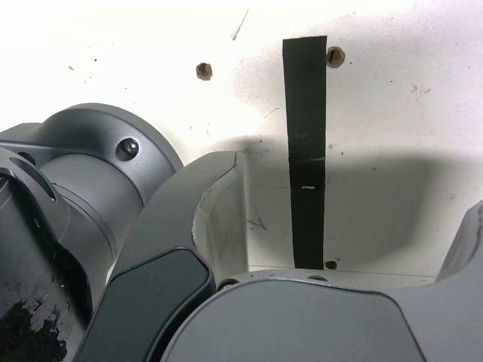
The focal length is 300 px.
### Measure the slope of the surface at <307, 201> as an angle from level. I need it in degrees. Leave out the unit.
0

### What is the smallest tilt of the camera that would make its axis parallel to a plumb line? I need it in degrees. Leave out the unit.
33

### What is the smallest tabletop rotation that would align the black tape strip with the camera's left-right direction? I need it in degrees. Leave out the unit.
82

